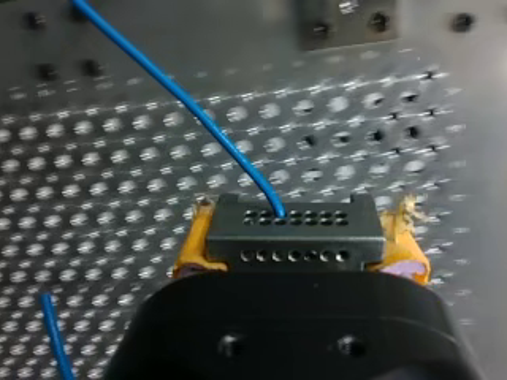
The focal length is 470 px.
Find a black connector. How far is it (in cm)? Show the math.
Position in the image: (292, 246)
Edges: (205, 232), (384, 234)
Size in the image = √((384 - 205)² + (234 - 232)²) = 179 px
Real size ≈ 4.4 cm
Depth = focal length × real size / size in the image = 470 × 4.4 / 179 = 11.6 cm
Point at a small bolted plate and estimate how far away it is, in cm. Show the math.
Position in the image: (347, 19)
Edges: (295, 25), (396, 25)
Size in the image = 396 - 295 = 101 px
Real size ≈ 5.5 cm
Depth = focal length × real size / size in the image = 470 × 5.5 / 101 = 25.6 cm
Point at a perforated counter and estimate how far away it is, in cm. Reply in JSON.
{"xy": [78, 197], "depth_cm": 31.6}
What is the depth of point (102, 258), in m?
0.327
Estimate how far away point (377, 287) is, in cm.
8.6
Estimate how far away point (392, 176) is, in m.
0.278
